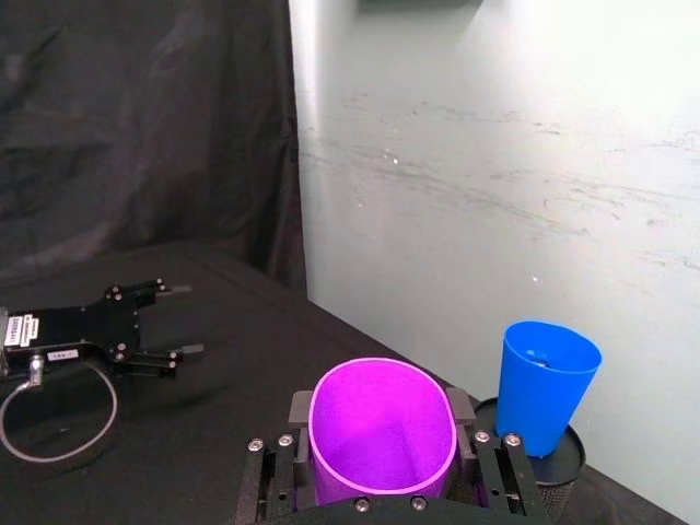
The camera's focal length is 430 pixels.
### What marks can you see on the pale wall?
The pale wall has dark scuffs and scratches running across it.

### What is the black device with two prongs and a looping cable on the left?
It looks like another robot arm's gripper.

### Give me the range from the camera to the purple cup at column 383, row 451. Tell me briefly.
Roughly 172 millimetres.

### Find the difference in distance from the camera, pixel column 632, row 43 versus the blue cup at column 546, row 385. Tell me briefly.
Roughly 274 millimetres.

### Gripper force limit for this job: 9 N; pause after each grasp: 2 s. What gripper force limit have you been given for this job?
My gripper force limit is 9 N.

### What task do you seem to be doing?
Handling or moving cups

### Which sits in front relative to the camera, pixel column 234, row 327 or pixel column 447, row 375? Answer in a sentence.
It looks like pixel column 234, row 327 is nearer.

